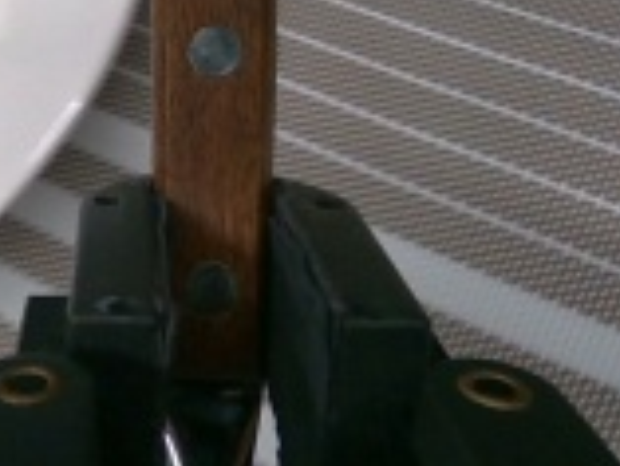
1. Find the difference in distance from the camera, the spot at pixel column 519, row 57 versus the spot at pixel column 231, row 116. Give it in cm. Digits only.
13
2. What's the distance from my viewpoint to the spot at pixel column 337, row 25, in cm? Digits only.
22
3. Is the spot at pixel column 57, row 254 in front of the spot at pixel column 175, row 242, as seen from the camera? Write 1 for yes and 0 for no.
0
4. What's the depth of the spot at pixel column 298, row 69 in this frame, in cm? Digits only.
22
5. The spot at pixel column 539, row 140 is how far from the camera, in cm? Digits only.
21
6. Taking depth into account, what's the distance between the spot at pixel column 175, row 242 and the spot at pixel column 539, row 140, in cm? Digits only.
14
